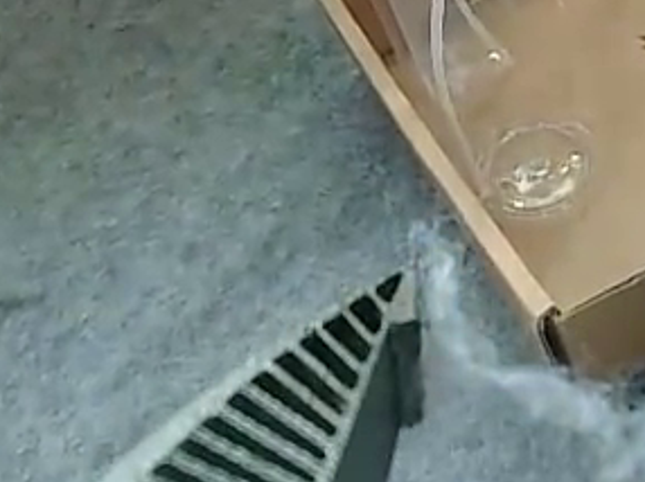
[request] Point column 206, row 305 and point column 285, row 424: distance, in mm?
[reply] 200mm
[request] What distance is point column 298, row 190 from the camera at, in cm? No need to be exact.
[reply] 32cm
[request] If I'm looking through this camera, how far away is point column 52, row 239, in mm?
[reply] 347mm
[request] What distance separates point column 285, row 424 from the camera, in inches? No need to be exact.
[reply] 4in
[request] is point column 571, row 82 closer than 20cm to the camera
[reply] nope
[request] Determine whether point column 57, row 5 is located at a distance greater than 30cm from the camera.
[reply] yep
